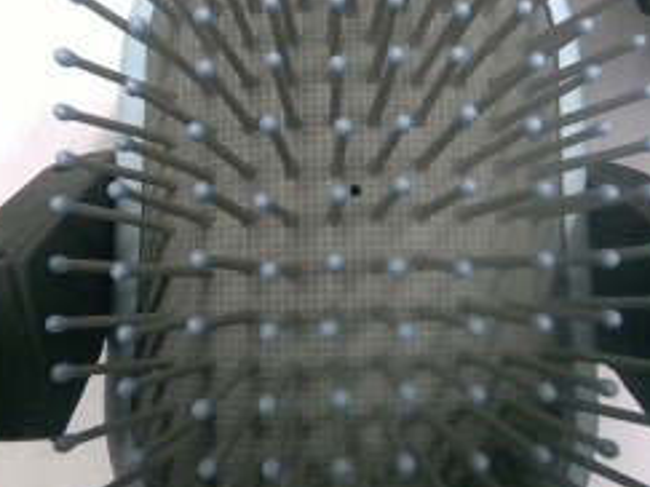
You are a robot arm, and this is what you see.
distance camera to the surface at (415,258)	8.6 centimetres
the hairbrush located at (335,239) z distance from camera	8.8 centimetres
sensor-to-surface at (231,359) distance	8.6 centimetres
